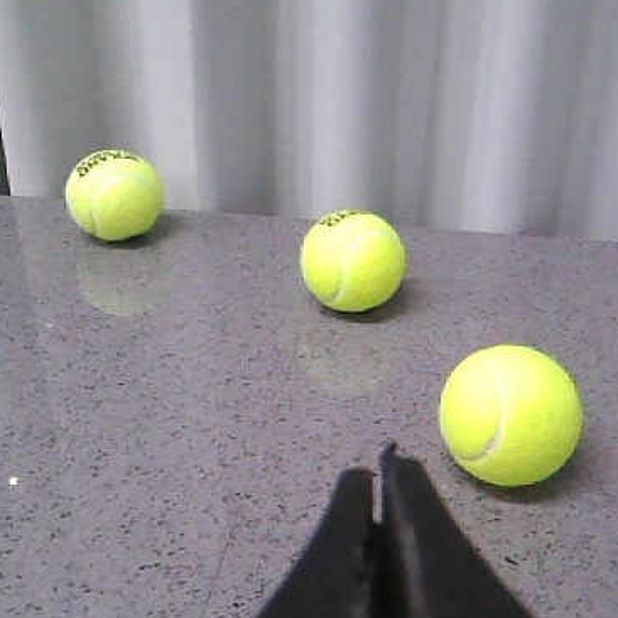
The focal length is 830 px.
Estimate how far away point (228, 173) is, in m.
0.687
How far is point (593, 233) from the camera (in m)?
0.703
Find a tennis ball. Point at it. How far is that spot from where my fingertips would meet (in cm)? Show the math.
Where the fingertips would meet: pixel (389, 526), depth: about 11.7 cm
Tennis ball: pixel (510, 401), depth: about 36.9 cm
Ahead = object depth - fingertip depth = 36.9 - 11.7 = 25.2 cm
Right of the fingertips: about 6.0 cm
Down from the fingertips: about 1.4 cm
Distance = sqrt(ahead^2 + right^2 + down^2) = sqrt(25.2^2 + 6.0^2 + 1.4^2) = 25.9 cm
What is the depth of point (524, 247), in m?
0.659
